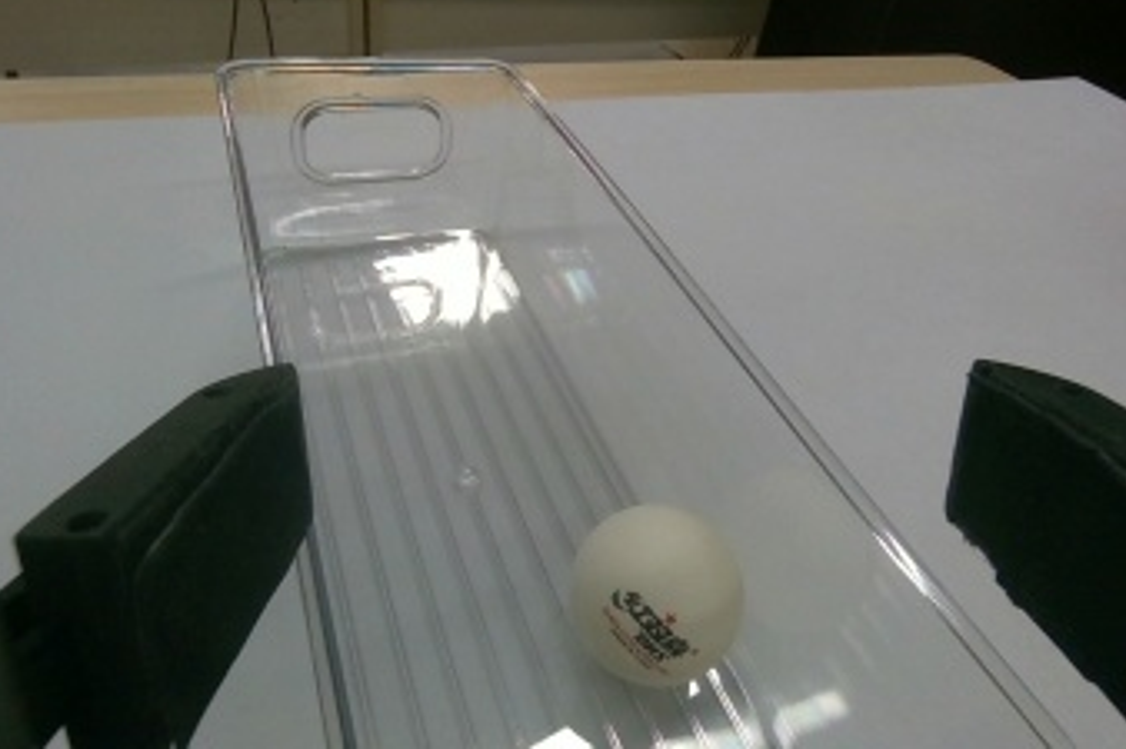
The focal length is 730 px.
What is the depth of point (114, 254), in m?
0.269
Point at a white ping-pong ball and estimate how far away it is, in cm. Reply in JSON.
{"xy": [657, 594], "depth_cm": 15.4}
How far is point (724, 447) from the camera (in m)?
0.242
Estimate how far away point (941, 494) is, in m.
0.240
